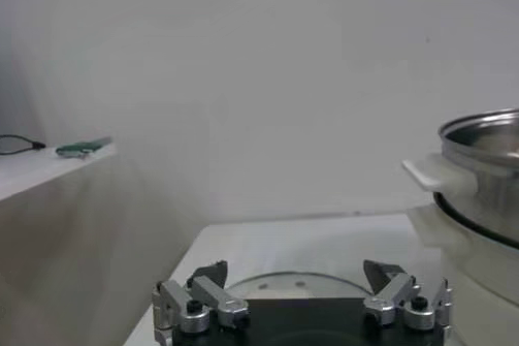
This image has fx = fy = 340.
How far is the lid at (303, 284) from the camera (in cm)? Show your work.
Real span: about 18.2 cm
Edges: (232, 285), (356, 284)
Span in pixels = sqrt((356 - 232)^2 + (285 - 284)^2) = 124 px
Depth = focal length * real span / span in pixels = 340 * 18.2 / 124 = 49.9 cm
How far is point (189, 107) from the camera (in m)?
0.674
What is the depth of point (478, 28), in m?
0.574
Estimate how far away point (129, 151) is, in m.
0.716
